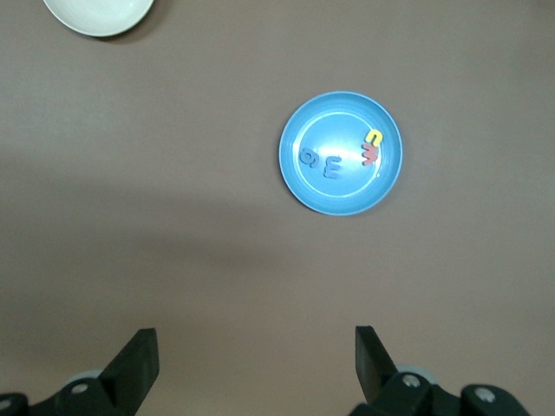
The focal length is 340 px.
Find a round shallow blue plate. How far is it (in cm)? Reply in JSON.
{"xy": [340, 145], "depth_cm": 55.0}
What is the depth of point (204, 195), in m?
0.572
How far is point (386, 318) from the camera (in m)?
0.580
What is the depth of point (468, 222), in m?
0.558
